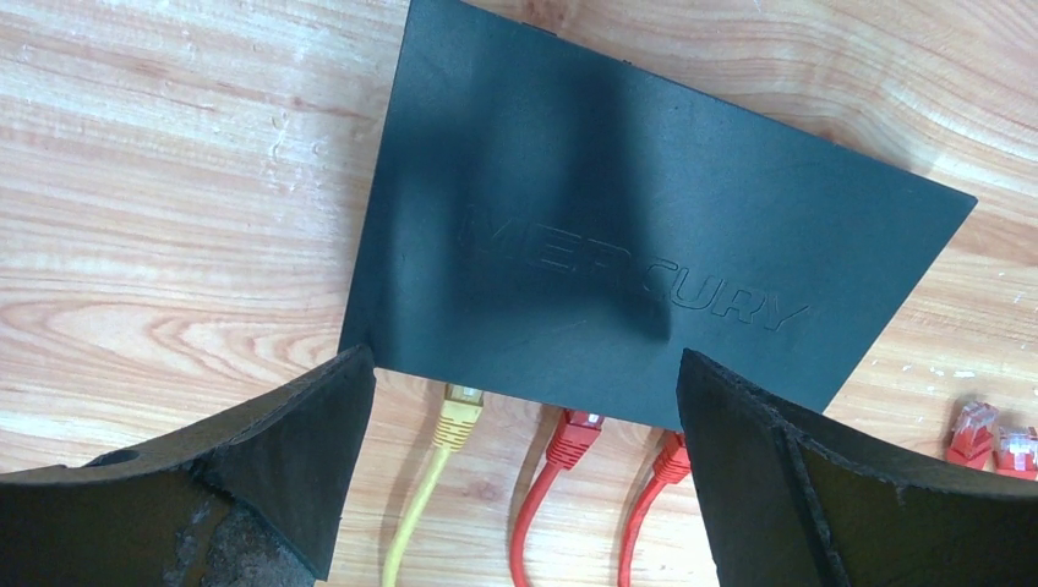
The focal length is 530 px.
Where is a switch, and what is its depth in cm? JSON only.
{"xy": [637, 245], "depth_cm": 14.4}
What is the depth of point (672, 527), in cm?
23.7
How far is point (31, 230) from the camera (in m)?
0.153
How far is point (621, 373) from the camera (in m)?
0.163
